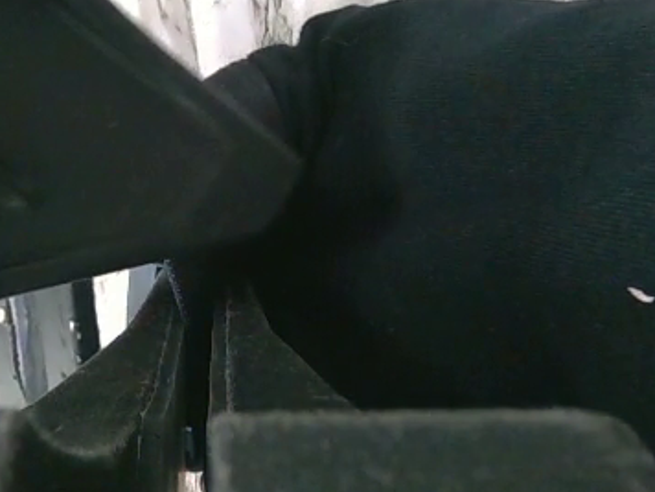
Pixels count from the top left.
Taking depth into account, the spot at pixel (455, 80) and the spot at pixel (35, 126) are 60 mm apart.
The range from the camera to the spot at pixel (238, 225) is 98 mm.
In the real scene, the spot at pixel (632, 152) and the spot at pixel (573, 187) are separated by 8 mm, point to point.
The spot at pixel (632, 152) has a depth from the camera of 90 mm.
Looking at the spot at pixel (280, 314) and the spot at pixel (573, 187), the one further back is the spot at pixel (280, 314).
